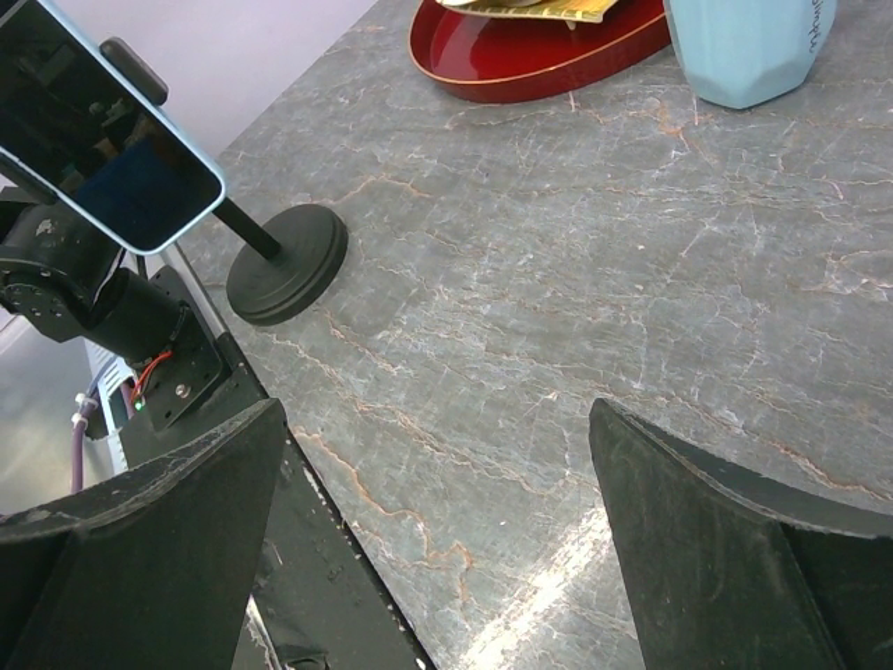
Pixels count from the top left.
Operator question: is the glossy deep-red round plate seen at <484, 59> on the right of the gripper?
yes
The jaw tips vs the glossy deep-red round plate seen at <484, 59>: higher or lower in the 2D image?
lower
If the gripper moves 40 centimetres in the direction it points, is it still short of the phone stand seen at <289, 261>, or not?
no
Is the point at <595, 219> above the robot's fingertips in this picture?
yes
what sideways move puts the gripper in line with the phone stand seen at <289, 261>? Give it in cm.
left 11.6
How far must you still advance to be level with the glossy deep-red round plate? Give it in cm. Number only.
39.6
